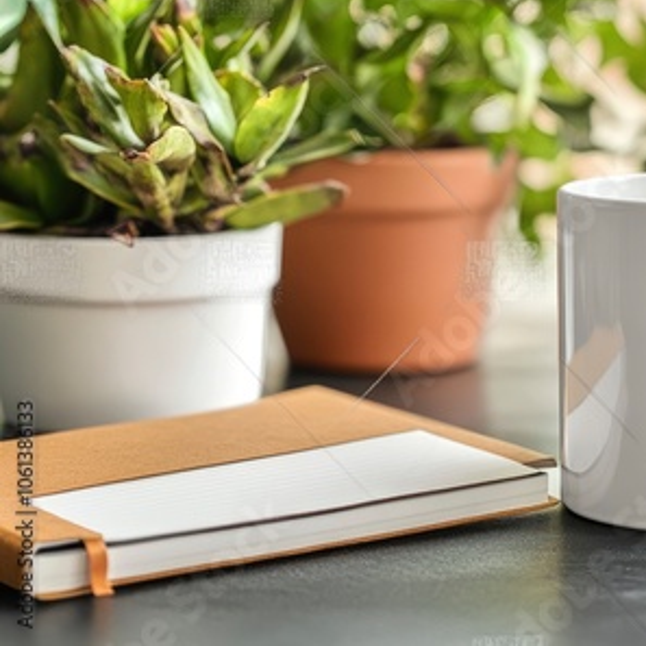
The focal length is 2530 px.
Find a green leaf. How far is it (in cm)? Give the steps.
Pixel: (286, 205)
Endpoints: (225, 220), (346, 190)
Size in the image = √((346 - 225)² + (220 - 190)²) = 125 px
Actual size ≈ 4.3 cm
Distance from the camera = focal length · actual size / size in the image = 2530 · 4.3 / 125 = 87.0 cm
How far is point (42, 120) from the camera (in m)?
0.860
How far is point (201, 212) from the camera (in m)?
0.869
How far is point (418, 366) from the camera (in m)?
0.987
